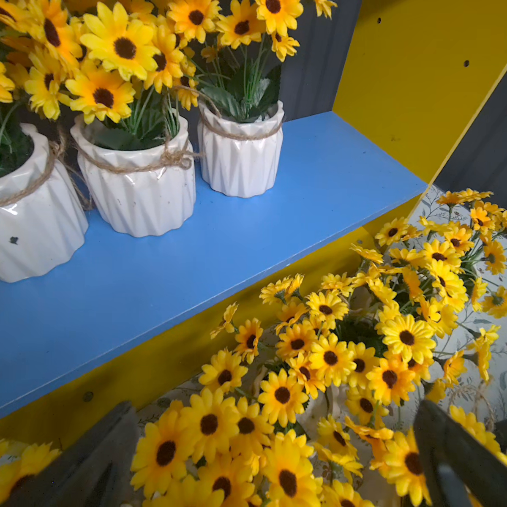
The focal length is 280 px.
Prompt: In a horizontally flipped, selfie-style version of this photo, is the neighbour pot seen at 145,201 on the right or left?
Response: right

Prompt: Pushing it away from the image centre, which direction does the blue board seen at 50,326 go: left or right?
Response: left

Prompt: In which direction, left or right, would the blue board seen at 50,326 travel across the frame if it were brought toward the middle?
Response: right

